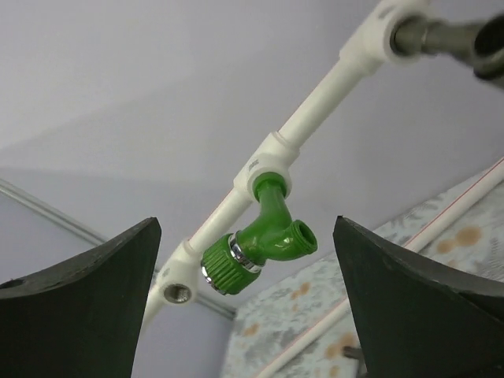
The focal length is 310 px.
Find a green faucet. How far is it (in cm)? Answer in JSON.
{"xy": [233, 261], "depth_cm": 19.7}
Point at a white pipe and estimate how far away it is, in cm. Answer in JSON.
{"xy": [494, 175], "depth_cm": 50.3}
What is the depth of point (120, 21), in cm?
52.6
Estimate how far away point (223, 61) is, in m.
0.54
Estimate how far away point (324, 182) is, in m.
0.65
